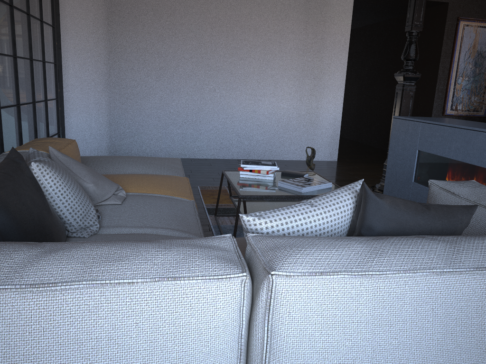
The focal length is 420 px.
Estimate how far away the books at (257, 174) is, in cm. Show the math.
Edges: (239, 171), (274, 173)
Physical size ≈ 25.7 cm
Apparent size = √((274 − 239)² + (173 − 171)²) = 35 px
Depth = focal length × physical size ÷ apparent size = 420 × 25.7 ÷ 35 = 308.4 cm
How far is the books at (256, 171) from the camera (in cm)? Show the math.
Edges: (237, 168), (274, 171)
Physical size ≈ 27.4 cm
Apparent size = √((274 − 237)² + (171 − 168)²) = 37 px
Depth = focal length × physical size ÷ apparent size = 420 × 27.4 ÷ 37 = 311.0 cm
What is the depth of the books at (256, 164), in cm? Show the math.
Edges: (240, 164), (277, 166)
Physical size ≈ 27.7 cm
Apparent size = √((277 − 240)² + (166 − 164)²) = 37 px
Depth = focal length × physical size ÷ apparent size = 420 × 27.7 ÷ 37 = 314.4 cm
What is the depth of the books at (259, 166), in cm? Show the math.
Edges: (240, 165), (278, 166)
Physical size ≈ 28.3 cm
Apparent size = √((278 − 240)² + (166 − 165)²) = 38 px
Depth = focal length × physical size ÷ apparent size = 420 × 28.3 ÷ 38 = 312.8 cm
